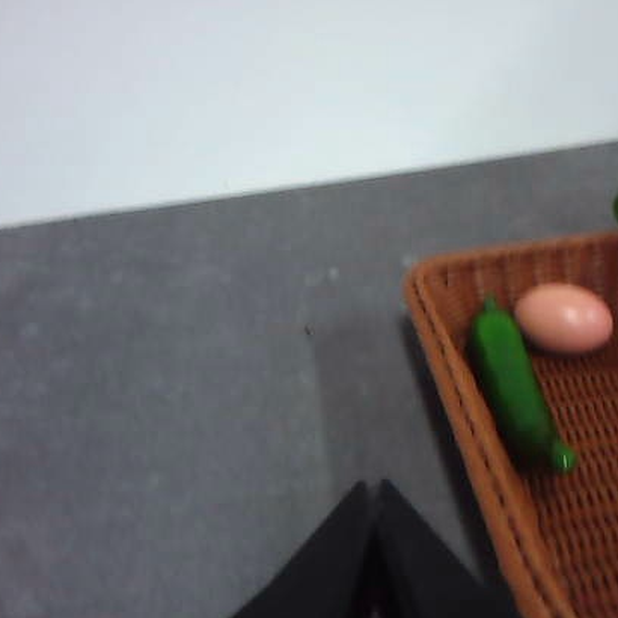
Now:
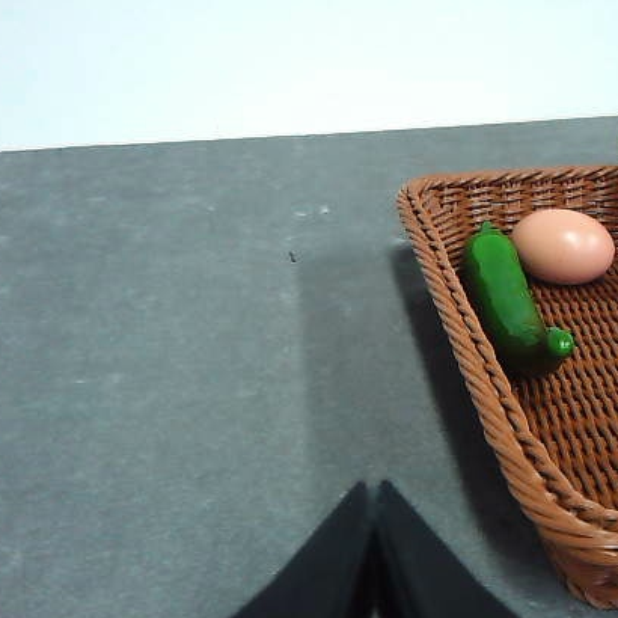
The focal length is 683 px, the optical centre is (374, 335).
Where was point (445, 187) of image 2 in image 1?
[449, 271]
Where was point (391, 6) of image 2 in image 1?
[384, 59]
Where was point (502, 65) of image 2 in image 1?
[496, 104]
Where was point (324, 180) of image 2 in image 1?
[332, 238]
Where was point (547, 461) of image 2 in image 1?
[556, 596]
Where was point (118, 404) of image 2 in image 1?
[159, 509]
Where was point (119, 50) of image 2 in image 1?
[126, 122]
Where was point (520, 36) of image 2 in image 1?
[512, 76]
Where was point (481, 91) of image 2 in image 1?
[477, 130]
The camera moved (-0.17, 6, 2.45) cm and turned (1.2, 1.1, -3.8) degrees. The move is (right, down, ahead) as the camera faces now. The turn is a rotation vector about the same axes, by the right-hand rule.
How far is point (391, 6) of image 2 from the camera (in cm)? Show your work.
Match in image 1: (384, 59)
Lens distortion: small
With the camera's turn undone = (384, 59) rotated by (-1.2, -1.1, 3.8) degrees = (389, 76)
Shift in y = 76 − 6 = 70 px
Pixels from centre = 76 − 335 = -259 px
Depth = (focal length × move down − pixels from centre × move ahead) ÷ shift = (683 × 6 − (-259) × 2.45) ÷ 70 = (4098 − (-634.55)) ÷ 70 = 4732.55 ÷ 70 = 67.6 cm
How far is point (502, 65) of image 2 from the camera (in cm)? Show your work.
Match in image 1: (496, 104)
Lens distortion: small
With the camera's turn undone = (496, 104) rotated by (-1.2, -1.1, 3.8) degrees = (496, 129)
Shift in y = 129 − 65 = 64 px
Pixels from centre = 129 − 335 = -206 px
Depth = (focal length × move down − pixels from centre × move ahead) ÷ shift = (683 × 6 − (-206) × 2.45) ÷ 64 = (4098 − (-504.7)) ÷ 64 = 4602.7 ÷ 64 = 71.9 cm
